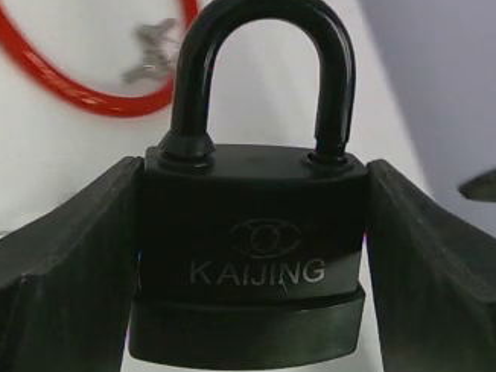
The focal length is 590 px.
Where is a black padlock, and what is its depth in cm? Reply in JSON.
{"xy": [250, 234], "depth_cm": 12.8}
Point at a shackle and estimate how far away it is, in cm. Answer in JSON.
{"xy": [259, 0], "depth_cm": 12.9}
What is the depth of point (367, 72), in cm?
63.0
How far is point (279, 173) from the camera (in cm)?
13.0
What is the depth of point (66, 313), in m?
0.085
